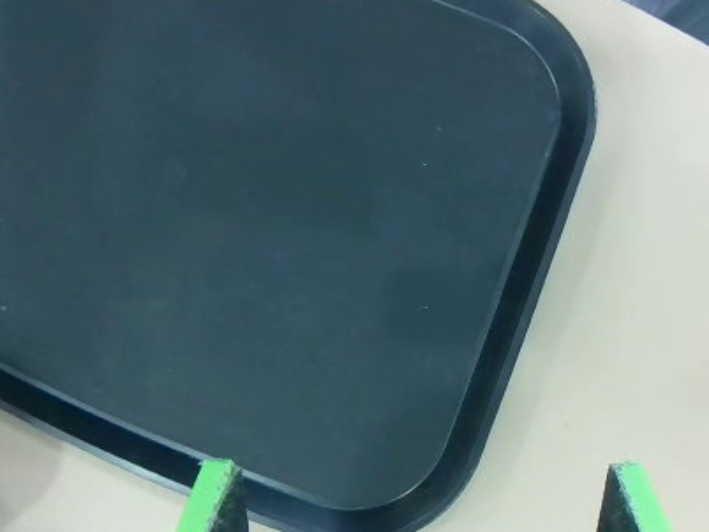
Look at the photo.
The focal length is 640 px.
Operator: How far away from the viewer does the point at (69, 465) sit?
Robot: 0.28 metres or so.
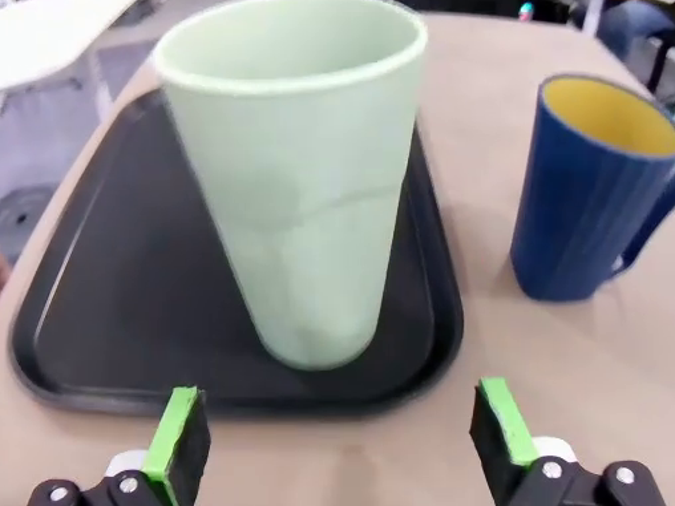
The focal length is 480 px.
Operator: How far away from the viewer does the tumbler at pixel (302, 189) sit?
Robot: 0.14 metres or so.
